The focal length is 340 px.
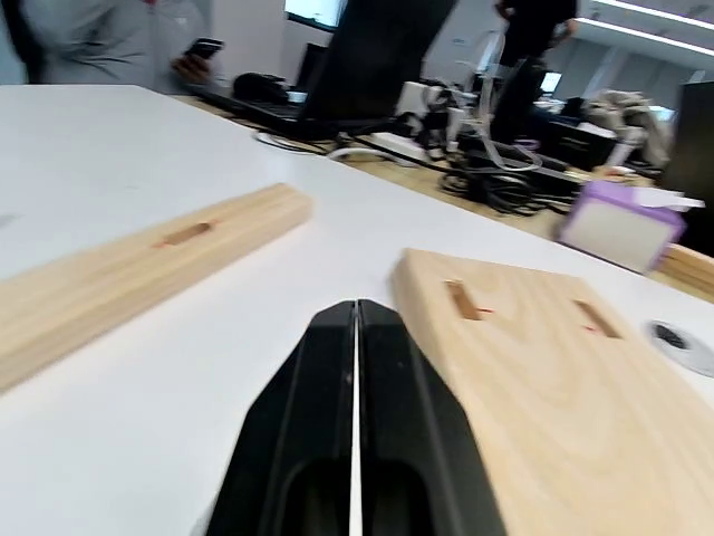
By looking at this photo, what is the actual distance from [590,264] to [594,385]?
0.776 feet

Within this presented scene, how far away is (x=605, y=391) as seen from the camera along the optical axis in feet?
0.497

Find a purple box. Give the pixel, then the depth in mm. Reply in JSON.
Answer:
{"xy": [619, 223], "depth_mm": 366}

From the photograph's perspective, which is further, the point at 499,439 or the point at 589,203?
the point at 589,203

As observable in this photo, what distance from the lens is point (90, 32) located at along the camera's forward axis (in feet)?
2.704

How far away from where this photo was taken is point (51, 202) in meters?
0.214

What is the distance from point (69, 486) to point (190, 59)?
1.088 metres

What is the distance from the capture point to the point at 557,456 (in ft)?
0.384

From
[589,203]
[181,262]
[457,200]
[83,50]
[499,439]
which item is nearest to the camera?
[499,439]

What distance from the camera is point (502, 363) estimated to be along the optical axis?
151mm

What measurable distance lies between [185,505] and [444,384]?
0.087m

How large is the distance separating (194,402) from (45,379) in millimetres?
52

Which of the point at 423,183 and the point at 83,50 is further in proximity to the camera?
the point at 83,50

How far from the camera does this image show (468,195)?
0.476 m

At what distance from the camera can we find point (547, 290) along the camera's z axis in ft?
0.726

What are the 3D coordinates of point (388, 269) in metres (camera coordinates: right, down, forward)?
(0.023, -0.014, 0.242)

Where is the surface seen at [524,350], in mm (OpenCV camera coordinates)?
(81, 30, 163)

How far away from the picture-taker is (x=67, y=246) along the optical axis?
184 millimetres
